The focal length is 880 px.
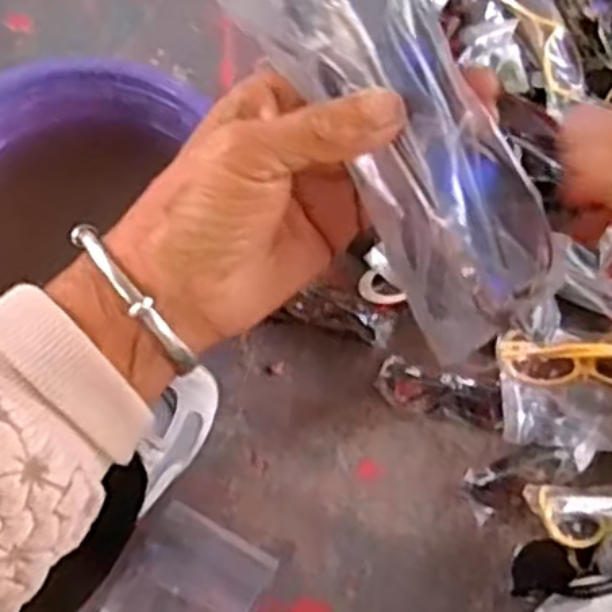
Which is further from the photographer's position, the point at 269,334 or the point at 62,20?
the point at 62,20

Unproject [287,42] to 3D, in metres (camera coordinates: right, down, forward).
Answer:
(-0.007, -0.092, 0.301)

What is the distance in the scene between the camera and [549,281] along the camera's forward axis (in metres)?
0.289

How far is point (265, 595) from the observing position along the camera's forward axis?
0.745m

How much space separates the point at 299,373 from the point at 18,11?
49.1cm

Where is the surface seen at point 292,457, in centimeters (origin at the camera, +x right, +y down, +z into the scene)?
(-1.1, 13.2, 79.1)

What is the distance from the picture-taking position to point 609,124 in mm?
286

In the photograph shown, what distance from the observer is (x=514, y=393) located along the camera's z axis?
76.8cm

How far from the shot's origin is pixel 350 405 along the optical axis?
0.805 m

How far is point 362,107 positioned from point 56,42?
722mm

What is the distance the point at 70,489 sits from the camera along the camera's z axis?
0.281m

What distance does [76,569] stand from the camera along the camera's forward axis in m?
0.656

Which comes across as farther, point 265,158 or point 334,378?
point 334,378

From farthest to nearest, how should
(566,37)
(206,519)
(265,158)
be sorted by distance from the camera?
1. (566,37)
2. (206,519)
3. (265,158)

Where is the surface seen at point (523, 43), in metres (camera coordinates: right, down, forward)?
(0.226, -0.272, 0.884)

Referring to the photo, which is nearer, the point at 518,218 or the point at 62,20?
the point at 518,218

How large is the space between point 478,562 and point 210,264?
558 mm

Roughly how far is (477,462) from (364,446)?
0.102 metres

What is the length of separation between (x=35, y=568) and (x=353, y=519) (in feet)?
1.657

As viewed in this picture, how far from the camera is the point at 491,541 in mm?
773

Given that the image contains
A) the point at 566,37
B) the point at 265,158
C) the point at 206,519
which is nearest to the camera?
the point at 265,158

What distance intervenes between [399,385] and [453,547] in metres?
0.145

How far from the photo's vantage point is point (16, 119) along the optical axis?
0.781 m
